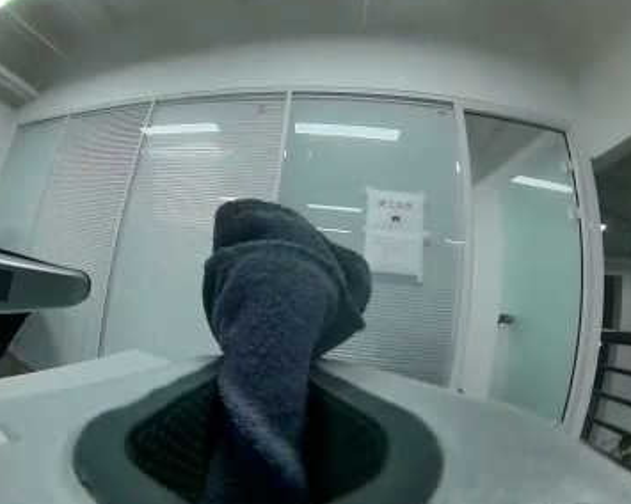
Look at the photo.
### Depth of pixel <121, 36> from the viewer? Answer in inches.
Close to 72.9 in.

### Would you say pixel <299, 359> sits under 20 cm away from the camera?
Yes

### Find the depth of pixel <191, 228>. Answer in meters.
Pixel <191, 228> sits about 1.591 m away.

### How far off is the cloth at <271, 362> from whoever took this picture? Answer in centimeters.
8.6 cm or so.

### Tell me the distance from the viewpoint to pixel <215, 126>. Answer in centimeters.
The camera is 167.6 cm from pixel <215, 126>.

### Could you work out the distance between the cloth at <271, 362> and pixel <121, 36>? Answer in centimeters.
I get 351.8 cm.

